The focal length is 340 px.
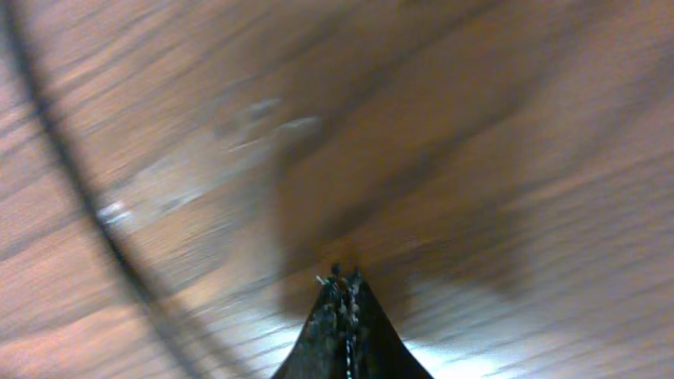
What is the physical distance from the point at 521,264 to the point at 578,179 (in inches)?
1.01

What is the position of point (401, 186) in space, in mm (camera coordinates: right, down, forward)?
(18, 0, 92)

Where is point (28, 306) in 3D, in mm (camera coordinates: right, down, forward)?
(-111, 43, 123)

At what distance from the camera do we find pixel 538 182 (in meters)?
0.09

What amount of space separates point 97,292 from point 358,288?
92mm

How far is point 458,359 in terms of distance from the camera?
0.10m

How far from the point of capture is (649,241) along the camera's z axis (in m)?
0.08

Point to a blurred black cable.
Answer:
[75,177]

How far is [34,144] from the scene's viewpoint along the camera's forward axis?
113 mm

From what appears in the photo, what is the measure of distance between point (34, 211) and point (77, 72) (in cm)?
5.1

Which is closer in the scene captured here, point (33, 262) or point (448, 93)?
point (448, 93)

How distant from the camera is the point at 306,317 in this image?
10.2 centimetres

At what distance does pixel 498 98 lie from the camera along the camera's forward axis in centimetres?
8.5

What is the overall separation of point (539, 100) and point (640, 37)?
0.02 m

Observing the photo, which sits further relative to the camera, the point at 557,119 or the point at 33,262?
the point at 33,262

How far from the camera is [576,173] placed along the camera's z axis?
0.08 metres

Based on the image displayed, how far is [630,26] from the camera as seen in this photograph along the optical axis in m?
0.08
